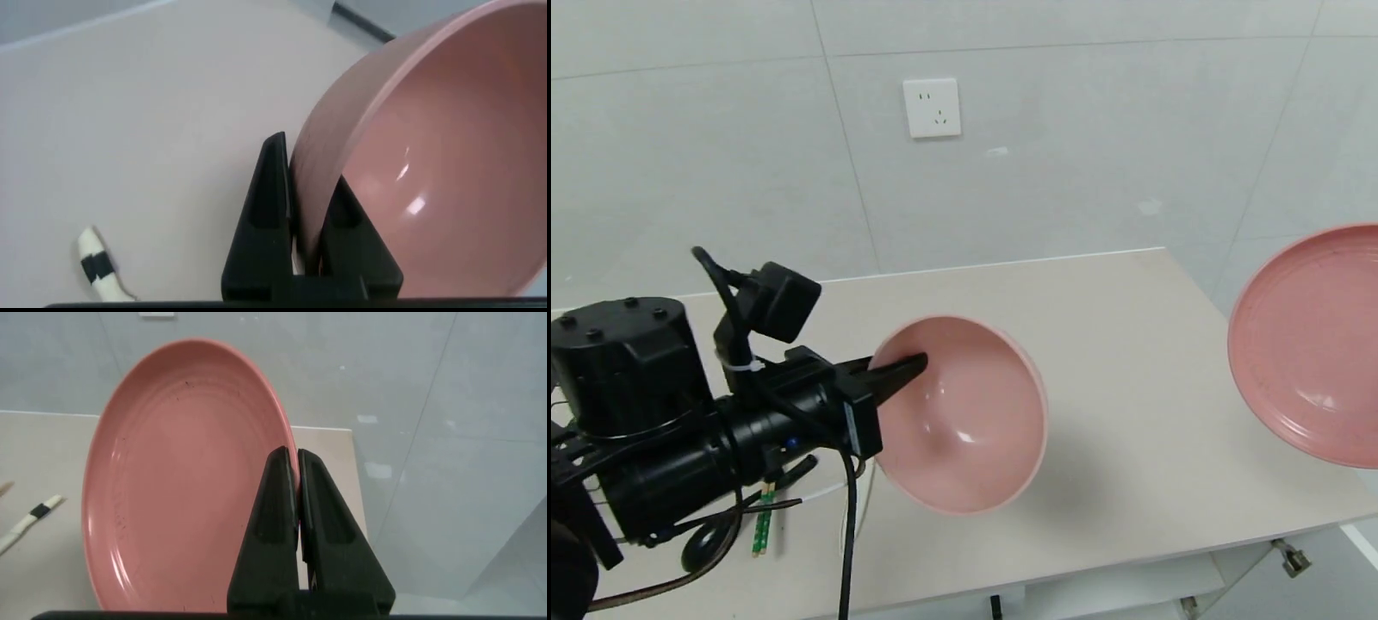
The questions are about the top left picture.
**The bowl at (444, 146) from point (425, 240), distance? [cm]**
around 5.2 centimetres

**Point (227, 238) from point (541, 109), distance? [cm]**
around 28.5 centimetres

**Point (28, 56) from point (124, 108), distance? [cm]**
around 17.6 centimetres

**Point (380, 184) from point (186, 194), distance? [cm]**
around 25.1 centimetres

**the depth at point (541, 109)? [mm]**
around 118 millimetres

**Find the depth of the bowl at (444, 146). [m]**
around 0.148 metres

